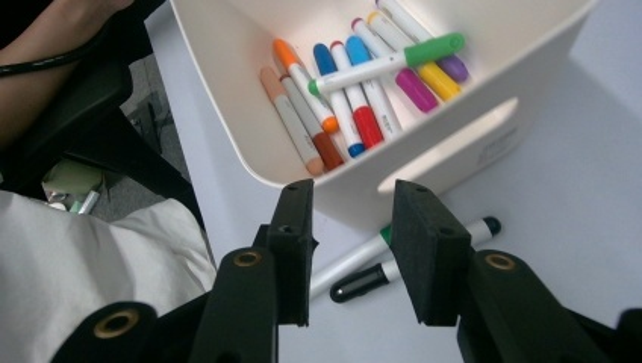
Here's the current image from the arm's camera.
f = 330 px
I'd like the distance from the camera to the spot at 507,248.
23.5cm
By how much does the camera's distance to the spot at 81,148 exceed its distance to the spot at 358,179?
32.3cm
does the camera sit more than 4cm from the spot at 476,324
yes
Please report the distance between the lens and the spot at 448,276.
7.4cm
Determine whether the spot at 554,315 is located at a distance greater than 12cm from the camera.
no
